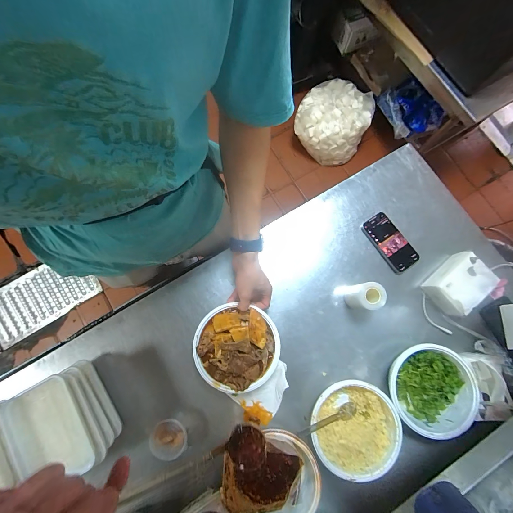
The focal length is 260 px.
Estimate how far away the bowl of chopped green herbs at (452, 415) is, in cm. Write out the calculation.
Opposite edges: (434, 343), (434, 440)
Actual span parallel to the image plane ≈ 19.6 cm
Span in the image = 440 − 343 = 97 px
Distance from the camera = focal length × actual span / span in the image = 260 × 19.6 / 97 = 52.5 cm
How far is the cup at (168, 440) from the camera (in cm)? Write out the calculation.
Opposite edges: (169, 418), (169, 461)
Actual span parallel to the image plane ≈ 8.5 cm
Span in the image = 461 − 418 = 43 px
Distance from the camera = focal length × actual span / span in the image = 260 × 8.5 / 43 = 51.4 cm
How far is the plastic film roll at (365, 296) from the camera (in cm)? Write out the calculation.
Opposite edges: (343, 297), (387, 297)
Actual span parallel to the image plane ≈ 9.3 cm
Span in the image = 387 − 343 = 44 px
Distance from the camera = focal length × actual span / span in the image = 260 × 9.3 / 44 = 55.0 cm
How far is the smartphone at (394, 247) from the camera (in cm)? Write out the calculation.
Opposite edges: (370, 218), (409, 268)
Actual span parallel to the image plane ≈ 15.2 cm
Span in the image = √((409 − 370)² + (268 − 218)²) = 63 px
Distance from the camera = focal length × actual span / span in the image = 260 × 15.2 / 63 = 62.7 cm
